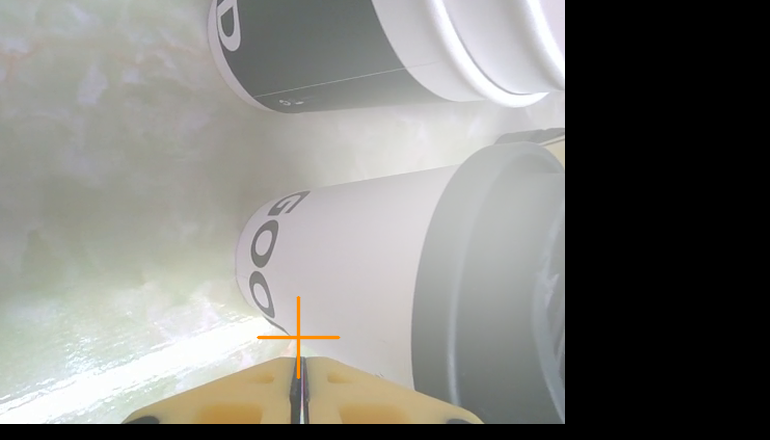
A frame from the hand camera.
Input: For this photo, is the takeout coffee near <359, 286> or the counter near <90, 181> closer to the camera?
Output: the takeout coffee
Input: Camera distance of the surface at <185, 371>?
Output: about 17.0 cm
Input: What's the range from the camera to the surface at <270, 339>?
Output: about 19.4 cm
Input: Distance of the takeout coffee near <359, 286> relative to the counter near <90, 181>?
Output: about 10.2 cm
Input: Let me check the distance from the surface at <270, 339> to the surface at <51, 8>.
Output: about 15.7 cm
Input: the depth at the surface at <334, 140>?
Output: about 21.3 cm
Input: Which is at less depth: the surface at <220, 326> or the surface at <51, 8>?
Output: the surface at <51, 8>
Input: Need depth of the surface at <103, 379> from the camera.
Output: about 15.1 cm
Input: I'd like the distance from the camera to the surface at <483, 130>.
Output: about 30.0 cm
